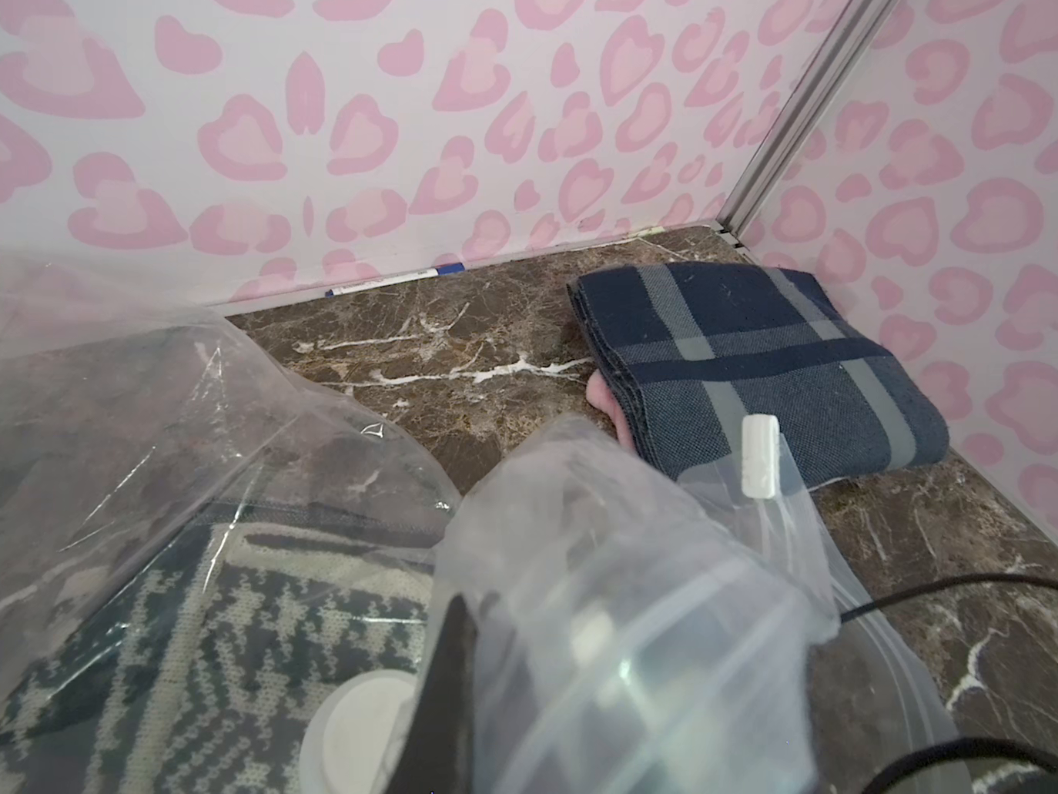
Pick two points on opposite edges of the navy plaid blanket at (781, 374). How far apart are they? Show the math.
Physical size ≈ 28.0 cm
Edges: (598, 366), (910, 380)
Size in the image = √((910 − 598)² + (380 − 366)²) = 312 px
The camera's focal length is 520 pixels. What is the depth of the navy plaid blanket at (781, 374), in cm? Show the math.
Distance from the camera = focal length × physical size ÷ size in the image = 520 × 28.0 ÷ 312 = 46.7 cm
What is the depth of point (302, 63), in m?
0.360
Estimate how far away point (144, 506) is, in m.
0.318
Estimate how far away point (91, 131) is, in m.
0.326
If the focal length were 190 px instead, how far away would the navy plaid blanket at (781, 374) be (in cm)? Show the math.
Distance from the camera = focal length × physical size ÷ size in the image = 190 × 28.0 ÷ 312 = 17.1 cm
